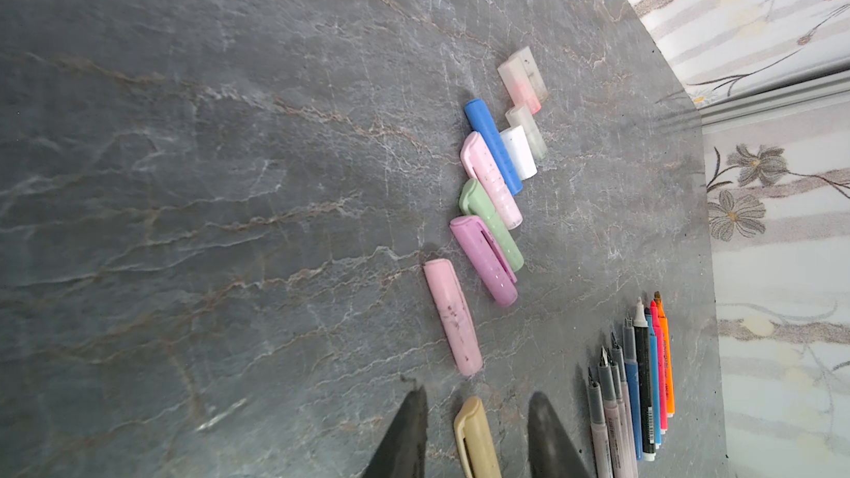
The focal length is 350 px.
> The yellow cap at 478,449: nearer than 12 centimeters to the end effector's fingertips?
yes
